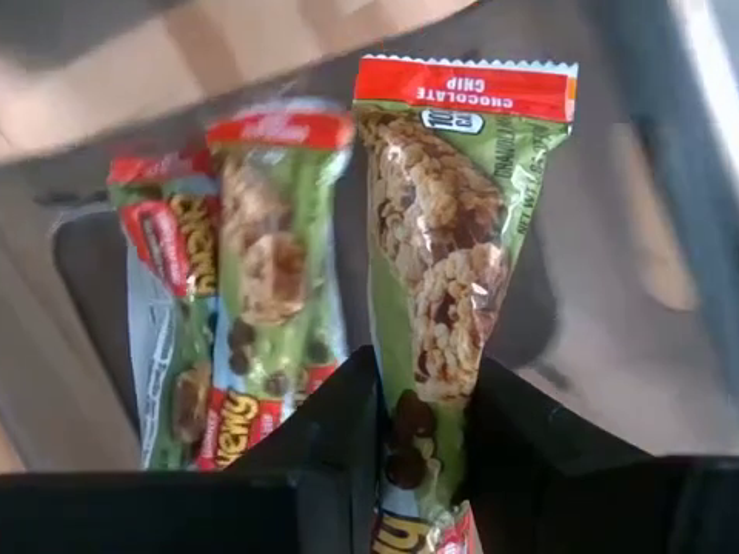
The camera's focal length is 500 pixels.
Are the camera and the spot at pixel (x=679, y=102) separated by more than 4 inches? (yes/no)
Yes.
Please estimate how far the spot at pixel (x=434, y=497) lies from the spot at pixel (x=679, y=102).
191 millimetres.
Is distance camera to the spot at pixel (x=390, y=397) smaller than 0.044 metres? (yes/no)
No.
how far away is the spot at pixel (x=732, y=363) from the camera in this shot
219 millimetres.
